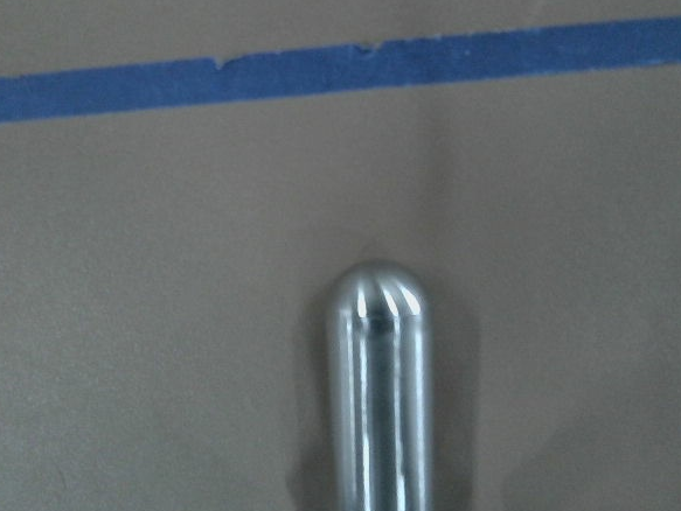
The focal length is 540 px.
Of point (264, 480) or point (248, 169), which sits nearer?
point (248, 169)

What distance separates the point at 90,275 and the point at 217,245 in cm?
3.3

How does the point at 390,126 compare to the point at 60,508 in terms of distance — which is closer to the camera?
the point at 390,126

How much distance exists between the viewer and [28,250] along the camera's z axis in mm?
132

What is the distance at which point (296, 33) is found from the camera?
0.383 feet

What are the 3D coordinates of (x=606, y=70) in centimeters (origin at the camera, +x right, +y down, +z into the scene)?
(5.8, -4.0, 11.8)

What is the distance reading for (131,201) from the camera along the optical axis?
128 mm

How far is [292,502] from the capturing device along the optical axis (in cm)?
15.4

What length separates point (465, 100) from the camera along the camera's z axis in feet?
0.395

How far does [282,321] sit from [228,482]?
52 mm

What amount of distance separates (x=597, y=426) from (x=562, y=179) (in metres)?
0.069

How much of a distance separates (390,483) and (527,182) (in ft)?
0.257

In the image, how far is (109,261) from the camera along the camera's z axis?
0.435ft

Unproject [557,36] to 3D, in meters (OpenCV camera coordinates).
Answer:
(0.046, -0.047, 0.116)

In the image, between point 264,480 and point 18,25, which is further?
point 264,480

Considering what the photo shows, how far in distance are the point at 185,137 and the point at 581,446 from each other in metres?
0.130

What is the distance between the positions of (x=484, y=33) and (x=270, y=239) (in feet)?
0.217

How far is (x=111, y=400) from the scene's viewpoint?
14.4 cm

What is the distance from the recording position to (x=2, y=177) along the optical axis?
0.127 m

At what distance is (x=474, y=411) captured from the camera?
0.144m

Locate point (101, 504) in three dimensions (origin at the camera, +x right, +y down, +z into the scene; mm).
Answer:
(-69, 71, 155)
